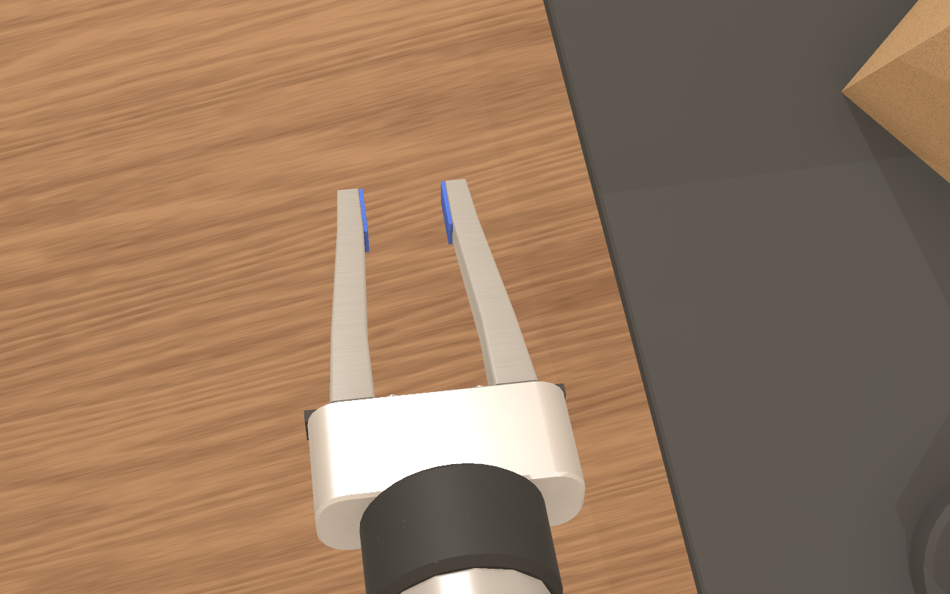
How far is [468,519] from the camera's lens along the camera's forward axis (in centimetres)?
47.9

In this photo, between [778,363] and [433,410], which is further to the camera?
[778,363]

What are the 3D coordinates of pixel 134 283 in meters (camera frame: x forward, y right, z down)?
(1.501, -0.364, -0.015)

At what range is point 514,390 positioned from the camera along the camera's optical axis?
0.538 m

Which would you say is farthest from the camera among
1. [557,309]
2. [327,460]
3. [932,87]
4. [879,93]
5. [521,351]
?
[557,309]

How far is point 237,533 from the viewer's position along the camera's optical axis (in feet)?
4.913

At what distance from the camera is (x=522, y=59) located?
1501 mm

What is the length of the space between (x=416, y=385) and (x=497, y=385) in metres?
0.963

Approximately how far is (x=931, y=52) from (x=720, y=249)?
0.188 meters

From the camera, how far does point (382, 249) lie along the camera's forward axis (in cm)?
150.0

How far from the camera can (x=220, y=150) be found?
150.2cm

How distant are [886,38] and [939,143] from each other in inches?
3.25

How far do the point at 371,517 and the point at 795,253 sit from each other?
1.315 ft

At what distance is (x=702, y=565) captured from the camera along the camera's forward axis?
2.670 ft

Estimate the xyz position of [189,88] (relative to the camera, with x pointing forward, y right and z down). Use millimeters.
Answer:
(1502, -306, -223)

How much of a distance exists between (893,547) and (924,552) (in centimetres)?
3.1

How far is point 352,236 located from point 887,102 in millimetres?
336

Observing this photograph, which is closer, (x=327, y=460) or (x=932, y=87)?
(x=327, y=460)

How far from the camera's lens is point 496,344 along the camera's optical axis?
22.24 inches

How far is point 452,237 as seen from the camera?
2.039 ft

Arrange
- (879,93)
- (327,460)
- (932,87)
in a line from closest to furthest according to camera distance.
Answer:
1. (327,460)
2. (932,87)
3. (879,93)

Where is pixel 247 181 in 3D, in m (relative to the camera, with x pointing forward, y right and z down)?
(1.501, -0.244, -0.124)

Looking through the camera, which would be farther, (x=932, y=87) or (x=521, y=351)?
(x=932, y=87)
